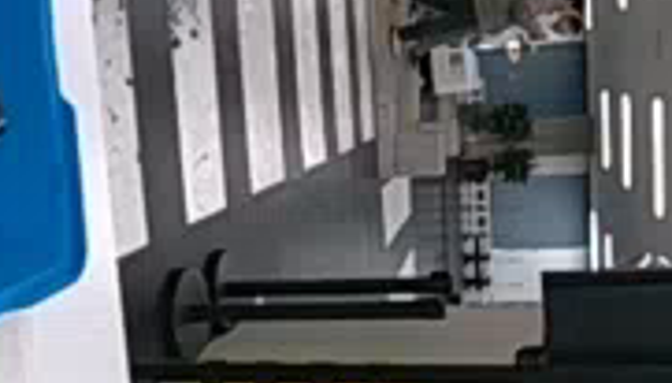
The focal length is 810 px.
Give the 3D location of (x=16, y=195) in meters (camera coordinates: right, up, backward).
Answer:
(-0.212, -0.003, -0.523)

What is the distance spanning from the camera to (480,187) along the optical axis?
35.245 ft

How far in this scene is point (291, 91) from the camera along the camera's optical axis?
13.915 ft

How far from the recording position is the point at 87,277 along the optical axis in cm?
67.7

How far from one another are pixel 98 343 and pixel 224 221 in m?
2.503

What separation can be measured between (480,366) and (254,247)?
193.4 centimetres

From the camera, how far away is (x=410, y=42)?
25.208 ft

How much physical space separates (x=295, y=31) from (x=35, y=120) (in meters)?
3.909

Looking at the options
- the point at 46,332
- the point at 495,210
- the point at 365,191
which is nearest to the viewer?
the point at 46,332

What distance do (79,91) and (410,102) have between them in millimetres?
7115

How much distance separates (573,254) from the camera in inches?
414.52

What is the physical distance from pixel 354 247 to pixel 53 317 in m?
5.089

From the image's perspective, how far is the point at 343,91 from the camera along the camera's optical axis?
5.537 meters

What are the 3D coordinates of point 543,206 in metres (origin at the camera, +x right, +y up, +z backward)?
(2.687, -0.195, -10.585)

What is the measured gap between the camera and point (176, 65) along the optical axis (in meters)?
2.764

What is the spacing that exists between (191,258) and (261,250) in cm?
79.3

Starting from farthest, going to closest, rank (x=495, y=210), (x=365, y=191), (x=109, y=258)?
(x=495, y=210) > (x=365, y=191) > (x=109, y=258)

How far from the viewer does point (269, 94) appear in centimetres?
383.9

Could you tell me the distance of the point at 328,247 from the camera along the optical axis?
194.40 inches

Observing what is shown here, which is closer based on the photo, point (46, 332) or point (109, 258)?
point (46, 332)

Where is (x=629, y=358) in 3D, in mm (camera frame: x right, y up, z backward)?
(612, -351, -1709)

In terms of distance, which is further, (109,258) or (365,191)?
(365,191)
